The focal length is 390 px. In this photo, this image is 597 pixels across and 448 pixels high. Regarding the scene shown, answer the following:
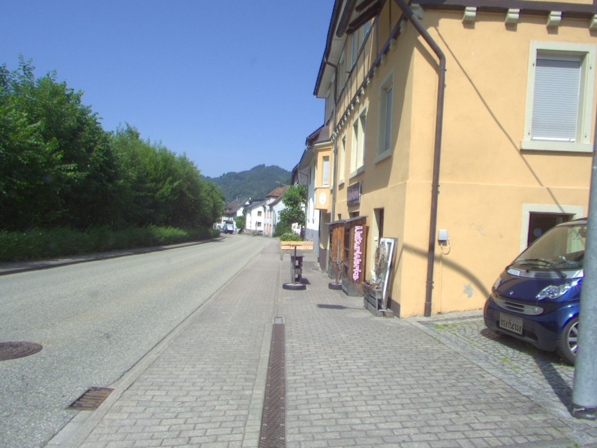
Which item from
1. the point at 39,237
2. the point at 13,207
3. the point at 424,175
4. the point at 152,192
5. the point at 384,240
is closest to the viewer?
the point at 424,175

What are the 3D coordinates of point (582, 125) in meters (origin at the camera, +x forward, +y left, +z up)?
(7.08, -5.06, 1.68)

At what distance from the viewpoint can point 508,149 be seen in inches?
273

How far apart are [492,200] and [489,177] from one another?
38 centimetres

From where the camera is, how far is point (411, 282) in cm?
685

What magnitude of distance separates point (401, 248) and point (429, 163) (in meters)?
1.52

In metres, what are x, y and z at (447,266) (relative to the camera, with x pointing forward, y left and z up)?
(6.89, -2.63, -0.72)

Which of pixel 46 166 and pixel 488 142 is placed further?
pixel 46 166

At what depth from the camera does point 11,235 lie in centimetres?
1421

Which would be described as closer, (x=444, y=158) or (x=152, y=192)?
(x=444, y=158)

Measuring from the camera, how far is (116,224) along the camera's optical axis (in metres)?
33.0

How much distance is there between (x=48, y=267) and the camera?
14176 millimetres

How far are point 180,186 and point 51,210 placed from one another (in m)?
18.9

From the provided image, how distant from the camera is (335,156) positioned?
17692 millimetres

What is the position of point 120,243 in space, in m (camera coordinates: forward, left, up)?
(23.95, 11.14, -1.17)

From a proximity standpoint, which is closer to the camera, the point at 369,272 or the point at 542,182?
the point at 542,182

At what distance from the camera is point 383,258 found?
7.38 meters

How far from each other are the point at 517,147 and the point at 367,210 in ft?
12.4

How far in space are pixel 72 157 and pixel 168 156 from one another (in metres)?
21.1

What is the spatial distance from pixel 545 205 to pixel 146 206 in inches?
1429

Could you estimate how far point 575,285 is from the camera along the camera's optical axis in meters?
4.23

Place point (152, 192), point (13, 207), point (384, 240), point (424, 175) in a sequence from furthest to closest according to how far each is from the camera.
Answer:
point (152, 192)
point (13, 207)
point (384, 240)
point (424, 175)

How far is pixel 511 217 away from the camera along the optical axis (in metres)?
6.93
